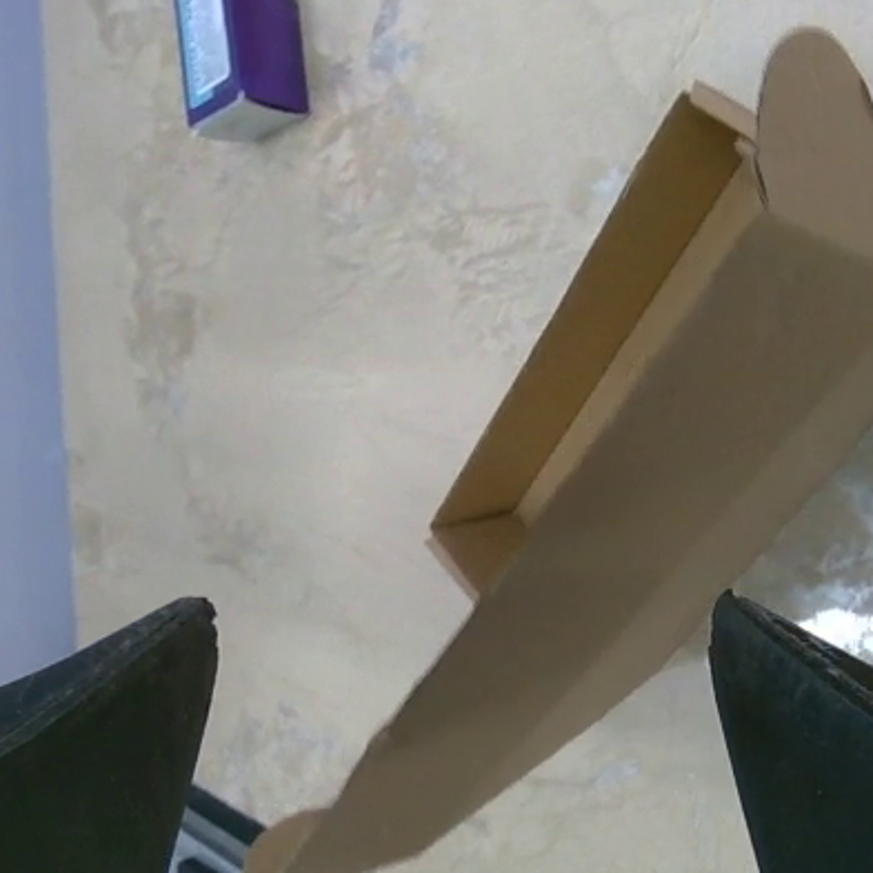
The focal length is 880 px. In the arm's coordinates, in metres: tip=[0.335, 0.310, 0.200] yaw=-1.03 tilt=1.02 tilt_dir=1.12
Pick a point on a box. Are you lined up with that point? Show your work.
Box: pixel (238, 21)
Where the gripper would land if lowered straight down: (479, 611)
Offset right in the picture: about -0.256 m
Offset up in the picture: about 0.222 m
Picture right, in the arm's axes = (cos(yaw), sin(yaw)) = (cos(-1.03), sin(-1.03)) = (0.515, -0.857)
Picture up, in the arm's axes = (-sin(yaw), cos(yaw)) = (0.857, 0.515)
Move = offset right * picture right + offset up * picture up = -0.256 * (0.515, -0.857) + 0.222 * (0.857, 0.515) = (0.058, 0.334) m
New position = tip + move = (0.335, 0.310) + (0.058, 0.334) = (0.393, 0.644) m
Length of the move = sqrt(0.058^2 + 0.334^2) = 0.339 m
Lined up (within 0.02 m)? 0.339 >= 0.02, so no
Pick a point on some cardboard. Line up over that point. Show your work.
Cardboard: pixel (756, 298)
Where the gripper would land if lowered straight down: (479, 611)
Offset right in the picture: about 0.049 m
Offset up in the picture: about 0.049 m
Picture right, in the arm's axes = (cos(yaw), sin(yaw)) = (cos(-1.03), sin(-1.03)) = (0.515, -0.857)
Picture up, in the arm's axes = (-sin(yaw), cos(yaw)) = (0.857, 0.515)
Move = offset right * picture right + offset up * picture up = 0.049 * (0.515, -0.857) + 0.049 * (0.857, 0.515) = (0.067, -0.017) m
New position = tip + move = (0.335, 0.310) + (0.067, -0.017) = (0.402, 0.293) m
Length of the move = sqrt(0.067^2 + (-0.017)^2) = 0.069 m
Lined up before moving (within 0.02 m)? 0.069 >= 0.02, so no
